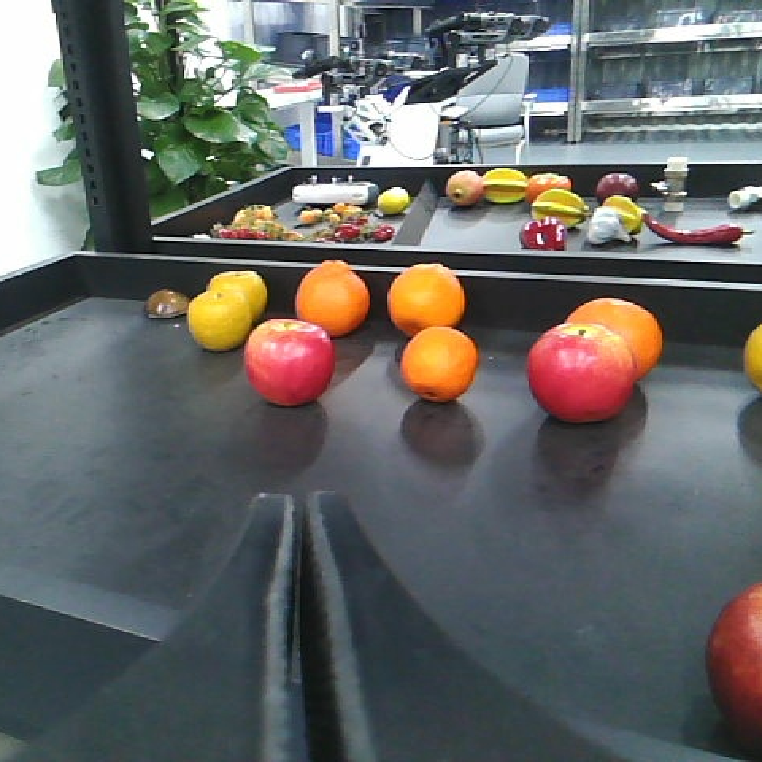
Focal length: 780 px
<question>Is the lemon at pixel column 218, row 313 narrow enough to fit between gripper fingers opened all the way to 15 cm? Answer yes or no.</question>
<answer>Yes.</answer>
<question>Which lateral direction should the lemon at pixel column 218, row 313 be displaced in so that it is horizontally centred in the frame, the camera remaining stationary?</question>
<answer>right</answer>
